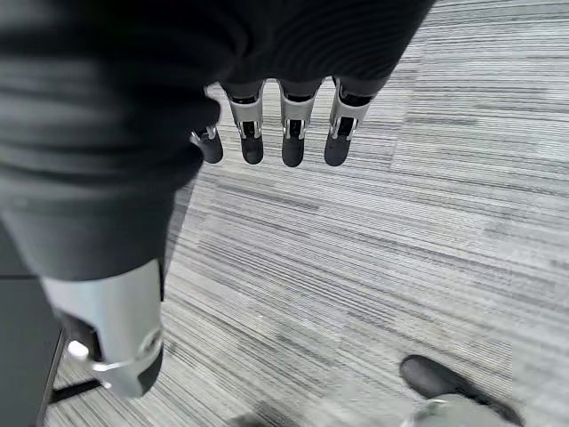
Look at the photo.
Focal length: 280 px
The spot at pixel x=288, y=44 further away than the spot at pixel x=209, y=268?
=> no
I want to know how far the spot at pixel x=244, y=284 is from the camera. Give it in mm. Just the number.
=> 696
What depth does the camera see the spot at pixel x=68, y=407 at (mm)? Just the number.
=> 952
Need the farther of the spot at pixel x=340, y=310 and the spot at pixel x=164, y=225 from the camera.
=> spot at pixel x=340, y=310
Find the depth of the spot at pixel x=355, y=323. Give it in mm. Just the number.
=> 561
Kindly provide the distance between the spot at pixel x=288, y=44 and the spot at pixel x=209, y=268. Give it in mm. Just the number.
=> 725
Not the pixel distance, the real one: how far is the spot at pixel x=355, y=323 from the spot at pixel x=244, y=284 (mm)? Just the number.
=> 276
